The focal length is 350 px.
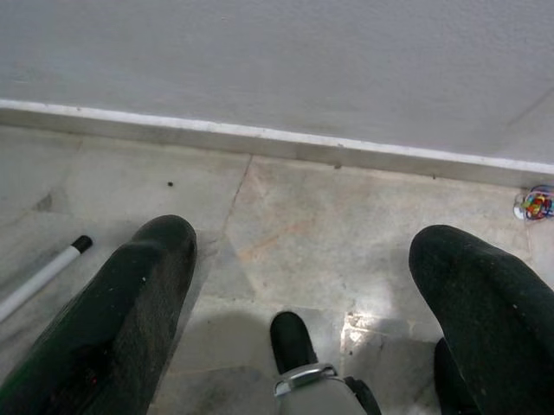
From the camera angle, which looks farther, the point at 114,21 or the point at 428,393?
the point at 428,393

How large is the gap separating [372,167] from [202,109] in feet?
1.161

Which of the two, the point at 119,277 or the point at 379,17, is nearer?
the point at 119,277

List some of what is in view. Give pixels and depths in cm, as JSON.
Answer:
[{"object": "white stick", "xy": [43, 272], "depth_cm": 63.9}]

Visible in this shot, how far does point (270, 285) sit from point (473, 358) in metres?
0.608

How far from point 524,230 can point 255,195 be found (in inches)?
21.29

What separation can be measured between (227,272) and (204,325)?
0.104m

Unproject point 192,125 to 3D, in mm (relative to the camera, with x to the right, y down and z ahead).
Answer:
(-164, -156, 659)

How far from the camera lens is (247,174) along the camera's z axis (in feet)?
2.384

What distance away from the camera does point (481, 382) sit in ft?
0.239

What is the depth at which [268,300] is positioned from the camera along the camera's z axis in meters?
0.663

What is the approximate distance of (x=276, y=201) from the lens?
0.713 metres

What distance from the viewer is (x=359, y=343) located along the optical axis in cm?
64.2

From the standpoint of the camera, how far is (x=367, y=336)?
64.5 centimetres

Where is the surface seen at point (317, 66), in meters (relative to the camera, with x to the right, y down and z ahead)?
(0.050, -0.190, 0.464)

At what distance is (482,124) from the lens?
0.542 meters

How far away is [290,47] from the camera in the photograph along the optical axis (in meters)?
0.438

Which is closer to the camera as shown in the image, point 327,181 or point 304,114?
point 304,114
